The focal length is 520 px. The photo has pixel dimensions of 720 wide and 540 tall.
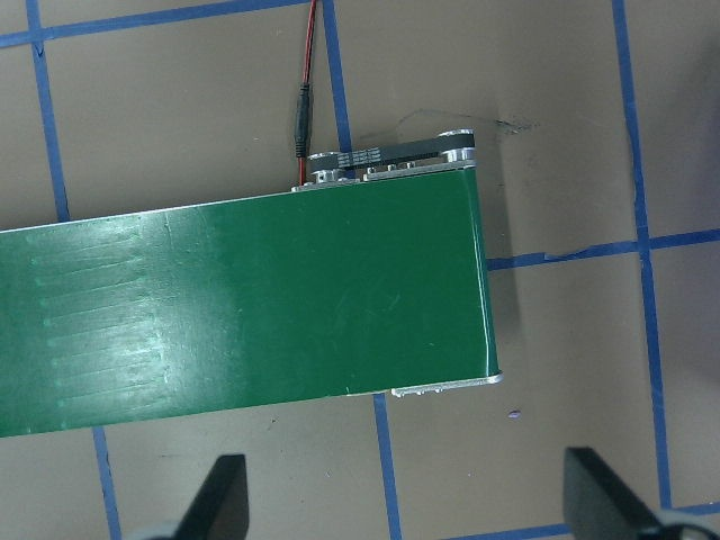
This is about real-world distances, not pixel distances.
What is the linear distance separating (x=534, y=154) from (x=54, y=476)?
493 mm

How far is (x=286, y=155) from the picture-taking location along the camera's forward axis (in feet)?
1.409

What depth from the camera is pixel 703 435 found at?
17.60 inches

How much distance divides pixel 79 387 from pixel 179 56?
0.882 feet

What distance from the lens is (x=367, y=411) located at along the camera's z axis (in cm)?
44.4

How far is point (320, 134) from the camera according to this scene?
42.8 centimetres

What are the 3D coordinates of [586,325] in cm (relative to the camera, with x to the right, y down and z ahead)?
(18.6, 5.0, 44.0)

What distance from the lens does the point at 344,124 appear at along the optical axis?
1.404 feet

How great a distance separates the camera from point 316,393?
1.223 feet

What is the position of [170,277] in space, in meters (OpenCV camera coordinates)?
(-0.140, 0.008, 0.372)

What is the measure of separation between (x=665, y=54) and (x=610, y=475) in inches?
16.43

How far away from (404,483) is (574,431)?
15.3cm

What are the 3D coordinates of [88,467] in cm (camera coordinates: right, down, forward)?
(-24.0, 17.3, 44.7)

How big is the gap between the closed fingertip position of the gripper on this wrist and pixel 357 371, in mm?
214

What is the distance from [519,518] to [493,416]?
94 millimetres

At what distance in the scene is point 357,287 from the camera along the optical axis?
1.219 ft

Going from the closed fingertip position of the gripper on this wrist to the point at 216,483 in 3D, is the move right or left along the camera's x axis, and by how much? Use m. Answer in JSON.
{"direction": "left", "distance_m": 0.047}

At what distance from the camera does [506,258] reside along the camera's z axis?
0.436 meters

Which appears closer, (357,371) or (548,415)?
(357,371)

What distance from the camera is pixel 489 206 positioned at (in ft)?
1.421

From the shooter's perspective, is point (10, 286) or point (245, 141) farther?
point (245, 141)

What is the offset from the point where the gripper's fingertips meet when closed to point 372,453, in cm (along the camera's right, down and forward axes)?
(-0.6, 10.1, 28.7)

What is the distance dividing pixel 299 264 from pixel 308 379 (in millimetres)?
83

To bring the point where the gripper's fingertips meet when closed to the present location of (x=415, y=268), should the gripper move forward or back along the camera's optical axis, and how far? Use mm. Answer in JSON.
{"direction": "forward", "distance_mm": 211}

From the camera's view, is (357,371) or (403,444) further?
(403,444)
